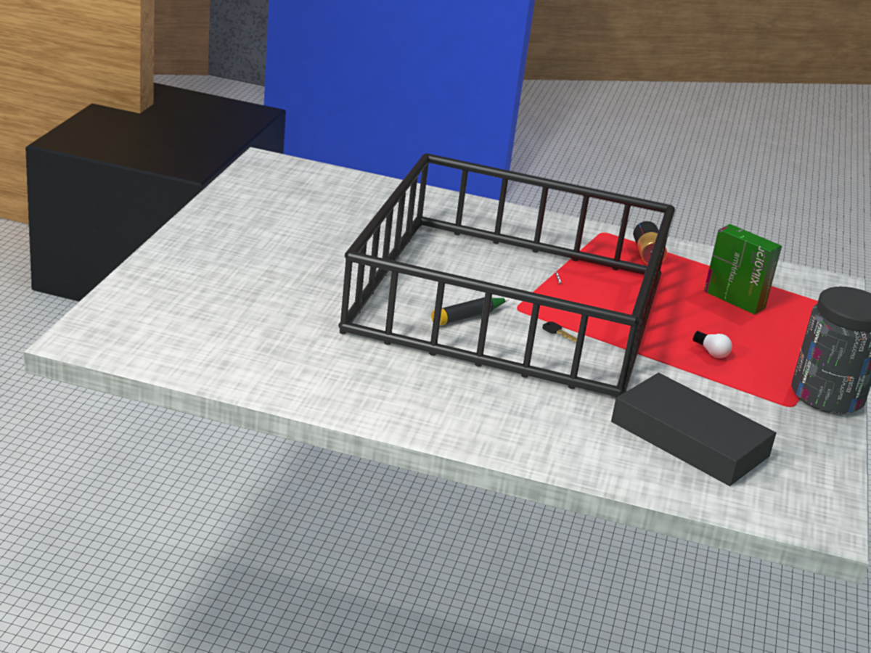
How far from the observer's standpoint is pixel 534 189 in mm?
3510

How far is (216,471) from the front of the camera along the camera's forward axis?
2.324m

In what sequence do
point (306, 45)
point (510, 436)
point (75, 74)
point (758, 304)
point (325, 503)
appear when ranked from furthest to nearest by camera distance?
point (306, 45) > point (75, 74) > point (325, 503) > point (758, 304) > point (510, 436)

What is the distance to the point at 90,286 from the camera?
2736 mm

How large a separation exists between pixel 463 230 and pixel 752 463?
0.536 m

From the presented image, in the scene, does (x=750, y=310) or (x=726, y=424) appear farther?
(x=750, y=310)

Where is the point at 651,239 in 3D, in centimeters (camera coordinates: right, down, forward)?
(27.0, -10.8, 170.3)

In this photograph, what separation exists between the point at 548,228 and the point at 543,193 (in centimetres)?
11.6

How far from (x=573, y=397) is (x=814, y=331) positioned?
26.2 cm

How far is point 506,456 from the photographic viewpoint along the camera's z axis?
4.329 feet

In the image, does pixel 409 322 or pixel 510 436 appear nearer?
pixel 510 436

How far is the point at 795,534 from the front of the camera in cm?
126.1

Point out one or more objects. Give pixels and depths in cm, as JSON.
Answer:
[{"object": "marker", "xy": [467, 310], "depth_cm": 152.9}, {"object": "key", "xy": [557, 329], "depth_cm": 153.6}]

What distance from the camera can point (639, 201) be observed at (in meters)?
1.638

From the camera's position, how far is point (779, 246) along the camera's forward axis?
5.249ft

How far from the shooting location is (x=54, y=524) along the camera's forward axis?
2.158 meters

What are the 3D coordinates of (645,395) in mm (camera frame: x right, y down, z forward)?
(214, 71, 1385)

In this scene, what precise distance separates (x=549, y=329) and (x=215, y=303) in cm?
37.5
